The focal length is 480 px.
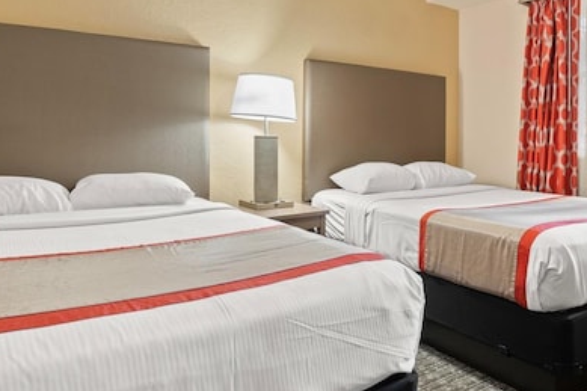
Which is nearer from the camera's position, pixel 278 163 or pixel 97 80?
pixel 97 80

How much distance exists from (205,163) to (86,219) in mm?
1096

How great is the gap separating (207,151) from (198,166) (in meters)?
0.12

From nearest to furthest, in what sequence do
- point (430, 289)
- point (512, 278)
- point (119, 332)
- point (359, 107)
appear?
point (119, 332) < point (512, 278) < point (430, 289) < point (359, 107)

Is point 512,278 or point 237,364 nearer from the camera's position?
point 237,364

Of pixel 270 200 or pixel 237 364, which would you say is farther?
pixel 270 200

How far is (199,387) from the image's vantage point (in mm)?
1121

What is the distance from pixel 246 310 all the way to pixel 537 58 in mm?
3462

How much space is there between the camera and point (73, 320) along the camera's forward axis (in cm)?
110

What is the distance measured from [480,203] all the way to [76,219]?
2218 millimetres

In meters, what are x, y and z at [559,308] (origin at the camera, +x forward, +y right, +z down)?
(1.90, 1.08, 0.46)

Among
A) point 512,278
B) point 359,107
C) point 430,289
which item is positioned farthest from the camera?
point 359,107

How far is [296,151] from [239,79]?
770 millimetres

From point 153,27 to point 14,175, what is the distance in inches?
46.2

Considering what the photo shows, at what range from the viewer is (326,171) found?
373 centimetres

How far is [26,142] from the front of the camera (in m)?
2.75

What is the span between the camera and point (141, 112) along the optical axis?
302 centimetres

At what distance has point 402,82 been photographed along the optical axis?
4.03m

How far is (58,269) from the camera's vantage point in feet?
4.87

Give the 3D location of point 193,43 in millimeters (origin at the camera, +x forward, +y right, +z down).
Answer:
(3216, -658, -1027)

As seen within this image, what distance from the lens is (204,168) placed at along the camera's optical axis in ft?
10.7

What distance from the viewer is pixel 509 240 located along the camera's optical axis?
2064 mm

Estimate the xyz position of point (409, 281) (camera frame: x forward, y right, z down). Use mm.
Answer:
(1511, 370, 267)
